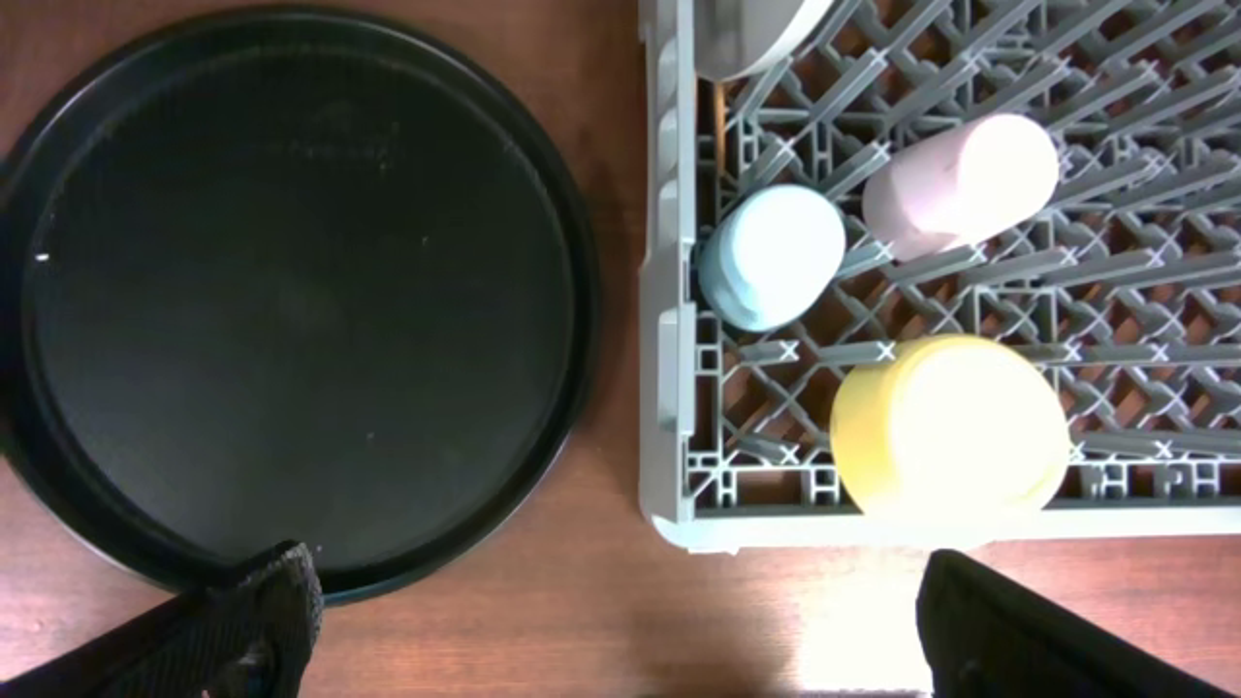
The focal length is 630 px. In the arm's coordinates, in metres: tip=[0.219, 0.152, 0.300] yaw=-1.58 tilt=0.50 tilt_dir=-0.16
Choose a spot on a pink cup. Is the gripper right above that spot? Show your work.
Pink cup: at (962, 183)
Where the gripper would land: (576, 433)
Gap right in the image ≈ 0.197 m
Gap up in the image ≈ 0.136 m
Image right, in the arm's axes = (cos(yaw), sin(yaw)) = (cos(-1.58), sin(-1.58)) = (-0.009, -1.000)
Image up, in the arm's axes = (-sin(yaw), cos(yaw)) = (1.000, -0.009)
Move = gap right × image right + gap up × image up = 0.197 × (-0.009, -1.000) + 0.136 × (1.000, -0.009) = (0.134, -0.198) m
Target = tip + move = (0.219, 0.152) + (0.134, -0.198) = (0.353, -0.046) m
Length of the move = √(0.134² + (-0.198)²) = 0.239 m
Lined up (within 0.02 m)? 0.239 ≥ 0.02, so no
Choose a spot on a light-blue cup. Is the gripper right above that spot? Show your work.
Light-blue cup: at (770, 253)
Where the gripper would land: (576, 433)
Gap right in the image ≈ 0.094 m
Gap up in the image ≈ 0.096 m
Image right, in the arm's axes = (cos(yaw), sin(yaw)) = (cos(-1.58), sin(-1.58)) = (-0.009, -1.000)
Image up, in the arm's axes = (-sin(yaw), cos(yaw)) = (1.000, -0.009)
Move = gap right × image right + gap up × image up = 0.094 × (-0.009, -1.000) + 0.096 × (1.000, -0.009) = (0.095, -0.095) m
Target = tip + move = (0.219, 0.152) + (0.095, -0.095) = (0.314, 0.057) m
Length of the move = √(0.095² + (-0.095)²) = 0.134 m
Lined up (within 0.02 m)? 0.134 ≥ 0.02, so no
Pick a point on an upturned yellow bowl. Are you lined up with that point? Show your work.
Upturned yellow bowl: at (953, 427)
Where the gripper would land: (576, 433)
Gap right in the image ≈ 0.186 m
Gap up in the image ≈ 0.010 m
Image right, in the arm's axes = (cos(yaw), sin(yaw)) = (cos(-1.58), sin(-1.58)) = (-0.009, -1.000)
Image up, in the arm's axes = (-sin(yaw), cos(yaw)) = (1.000, -0.009)
Move = gap right × image right + gap up × image up = 0.186 × (-0.009, -1.000) + 0.010 × (1.000, -0.009) = (0.008, -0.186) m
Target = tip + move = (0.219, 0.152) + (0.008, -0.186) = (0.227, -0.034) m
Length of the move = √(0.008² + (-0.186)²) = 0.186 m
Lined up (within 0.02 m)? 0.186 ≥ 0.02, so no
